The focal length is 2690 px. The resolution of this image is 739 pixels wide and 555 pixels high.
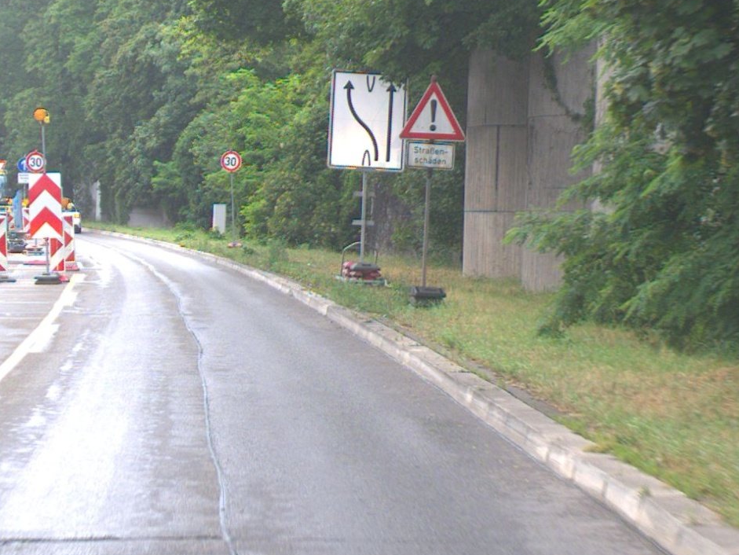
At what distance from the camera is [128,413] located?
61.4ft

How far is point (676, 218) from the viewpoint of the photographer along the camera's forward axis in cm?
2482

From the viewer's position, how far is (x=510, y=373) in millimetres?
20885

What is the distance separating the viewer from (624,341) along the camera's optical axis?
2438cm

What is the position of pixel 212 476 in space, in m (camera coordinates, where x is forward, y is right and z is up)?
(14.53, -0.85, -1.07)

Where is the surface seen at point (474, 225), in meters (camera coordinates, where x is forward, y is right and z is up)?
(53.45, 2.09, 1.03)

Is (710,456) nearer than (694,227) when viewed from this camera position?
Yes

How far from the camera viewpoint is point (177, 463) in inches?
598

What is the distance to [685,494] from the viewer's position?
498 inches

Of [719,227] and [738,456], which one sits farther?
[719,227]

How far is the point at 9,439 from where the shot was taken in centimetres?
1666

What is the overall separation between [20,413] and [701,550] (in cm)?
823

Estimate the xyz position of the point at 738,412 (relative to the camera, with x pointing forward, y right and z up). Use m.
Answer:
(16.88, 2.30, -0.83)

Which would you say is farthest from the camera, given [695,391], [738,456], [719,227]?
[719,227]

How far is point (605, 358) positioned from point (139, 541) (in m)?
11.0

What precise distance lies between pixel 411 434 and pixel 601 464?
3025mm

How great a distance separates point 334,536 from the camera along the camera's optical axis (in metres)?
12.1

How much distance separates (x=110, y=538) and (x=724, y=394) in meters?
7.17

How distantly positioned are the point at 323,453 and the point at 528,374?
538 cm

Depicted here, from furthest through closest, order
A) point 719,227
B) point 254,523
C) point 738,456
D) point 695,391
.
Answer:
point 719,227
point 695,391
point 738,456
point 254,523

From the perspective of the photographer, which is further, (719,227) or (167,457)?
(719,227)

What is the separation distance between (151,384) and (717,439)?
23.8ft

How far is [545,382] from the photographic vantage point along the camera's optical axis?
2005 cm
